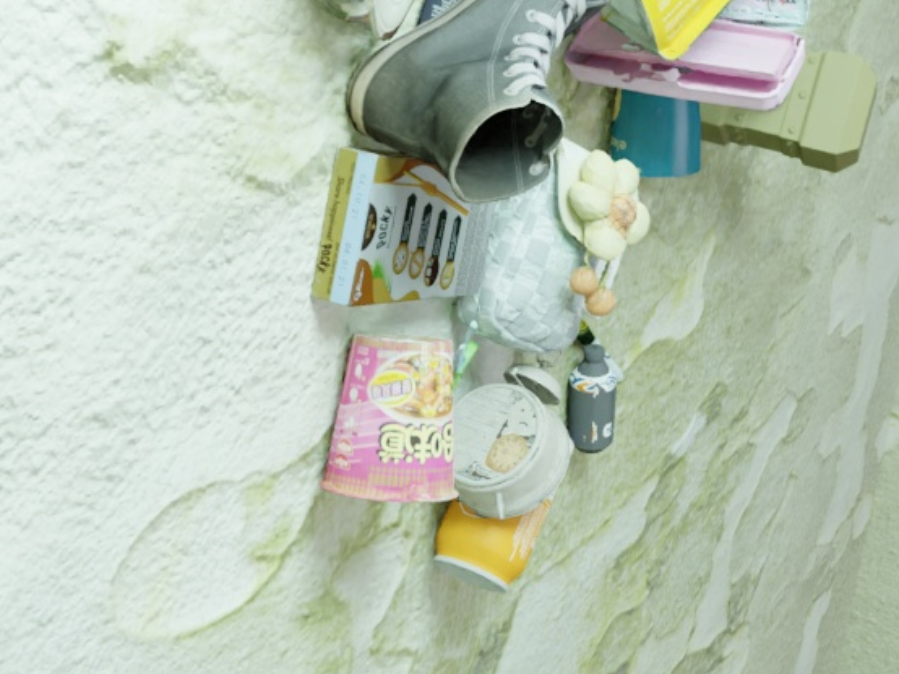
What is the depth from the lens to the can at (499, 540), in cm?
125.2
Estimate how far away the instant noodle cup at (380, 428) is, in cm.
104.2
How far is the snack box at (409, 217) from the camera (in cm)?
105.8
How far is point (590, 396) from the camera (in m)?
1.416
